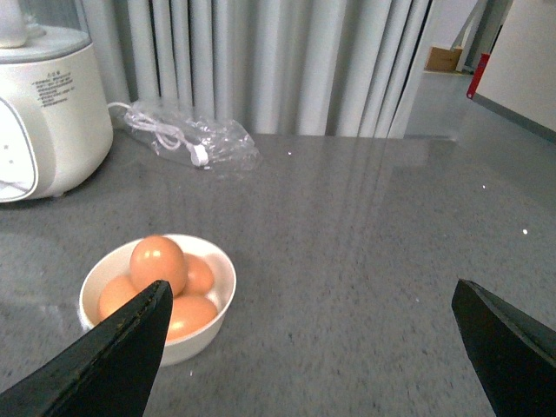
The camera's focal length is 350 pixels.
Operator: From which side should air be blown at the white bowl near 115,264 to move it toward the photo's middle, left or right?
Robot: Left.
Operator: The egg near 157,256 would fall on which page of a book spread, right or left, if the image is printed as-is?
Robot: Left.
